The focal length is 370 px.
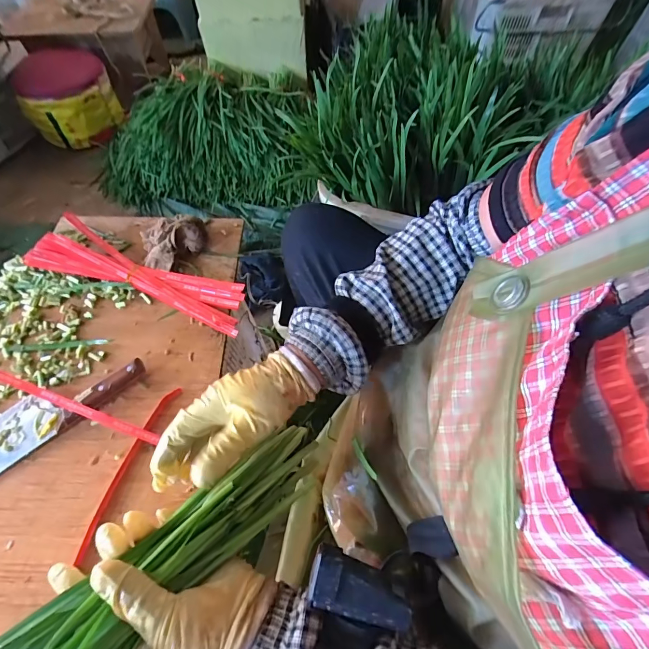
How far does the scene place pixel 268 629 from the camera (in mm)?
254

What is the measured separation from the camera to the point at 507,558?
0.527 ft

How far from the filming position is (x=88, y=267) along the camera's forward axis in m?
0.581

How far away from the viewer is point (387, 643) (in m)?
0.257

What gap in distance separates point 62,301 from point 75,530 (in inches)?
13.20

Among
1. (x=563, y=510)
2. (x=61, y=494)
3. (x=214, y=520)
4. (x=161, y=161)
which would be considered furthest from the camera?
(x=161, y=161)

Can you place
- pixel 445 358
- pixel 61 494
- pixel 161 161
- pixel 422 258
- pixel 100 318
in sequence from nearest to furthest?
pixel 445 358, pixel 422 258, pixel 61 494, pixel 100 318, pixel 161 161

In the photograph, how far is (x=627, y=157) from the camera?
191 mm

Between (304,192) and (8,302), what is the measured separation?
0.847m

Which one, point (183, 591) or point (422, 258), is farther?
point (422, 258)

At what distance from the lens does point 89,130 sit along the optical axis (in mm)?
1270

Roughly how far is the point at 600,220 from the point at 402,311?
18.3 centimetres

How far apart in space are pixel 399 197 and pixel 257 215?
1.955 ft

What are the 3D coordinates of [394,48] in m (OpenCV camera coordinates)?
(0.150, -0.593, 0.789)

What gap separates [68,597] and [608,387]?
35.5cm

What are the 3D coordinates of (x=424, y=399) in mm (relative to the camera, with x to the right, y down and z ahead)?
(87, 65, 320)

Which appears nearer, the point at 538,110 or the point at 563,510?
the point at 563,510

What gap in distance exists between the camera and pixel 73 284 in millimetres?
581

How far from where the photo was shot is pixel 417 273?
13.97 inches

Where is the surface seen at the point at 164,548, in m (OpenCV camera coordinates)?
(-0.121, 0.169, 0.278)

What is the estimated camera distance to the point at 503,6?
130.4 cm

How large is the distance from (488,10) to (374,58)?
0.946 m
